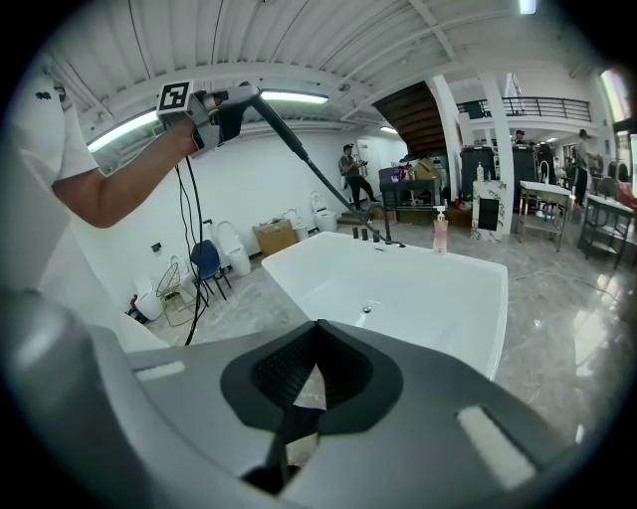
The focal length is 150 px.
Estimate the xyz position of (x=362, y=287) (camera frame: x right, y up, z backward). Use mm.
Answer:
(376, -322, -1214)

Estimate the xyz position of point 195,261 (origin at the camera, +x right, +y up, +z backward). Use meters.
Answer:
(-1.848, -0.188, -1.906)

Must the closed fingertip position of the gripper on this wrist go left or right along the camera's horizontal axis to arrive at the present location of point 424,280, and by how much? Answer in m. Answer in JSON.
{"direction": "right", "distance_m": 0.632}

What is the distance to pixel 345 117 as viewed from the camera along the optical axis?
2868mm

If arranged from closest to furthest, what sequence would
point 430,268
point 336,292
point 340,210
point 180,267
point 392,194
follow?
point 430,268, point 336,292, point 180,267, point 392,194, point 340,210

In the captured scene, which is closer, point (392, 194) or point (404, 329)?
point (404, 329)

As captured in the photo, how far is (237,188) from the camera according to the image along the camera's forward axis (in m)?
2.74

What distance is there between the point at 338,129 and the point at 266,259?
4.21 metres

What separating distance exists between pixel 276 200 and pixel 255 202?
0.47m

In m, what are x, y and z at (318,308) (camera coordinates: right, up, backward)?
(0.001, -0.507, -1.236)

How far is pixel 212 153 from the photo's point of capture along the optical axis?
2.31 m

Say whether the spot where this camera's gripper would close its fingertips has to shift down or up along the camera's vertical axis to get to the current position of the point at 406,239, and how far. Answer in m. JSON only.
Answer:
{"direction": "up", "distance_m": 0.219}

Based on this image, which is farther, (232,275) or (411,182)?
(232,275)

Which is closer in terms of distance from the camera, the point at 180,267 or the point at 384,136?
the point at 180,267

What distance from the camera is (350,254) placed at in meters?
1.24

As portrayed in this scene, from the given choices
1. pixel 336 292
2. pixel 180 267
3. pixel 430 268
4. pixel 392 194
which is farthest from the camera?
pixel 392 194

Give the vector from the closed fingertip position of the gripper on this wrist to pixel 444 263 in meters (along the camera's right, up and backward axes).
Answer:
(0.672, -0.023, -0.547)

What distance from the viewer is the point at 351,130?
12.637ft

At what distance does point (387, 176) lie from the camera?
2781 millimetres

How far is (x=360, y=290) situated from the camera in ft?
4.06

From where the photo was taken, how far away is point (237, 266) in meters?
2.39

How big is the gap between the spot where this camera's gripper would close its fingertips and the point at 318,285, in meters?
1.43

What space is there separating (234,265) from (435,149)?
5.56 metres

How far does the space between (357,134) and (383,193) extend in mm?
2918

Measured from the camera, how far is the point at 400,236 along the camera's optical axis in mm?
2332

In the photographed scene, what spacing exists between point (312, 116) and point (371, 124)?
181.7cm

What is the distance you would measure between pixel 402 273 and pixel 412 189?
199.0 cm
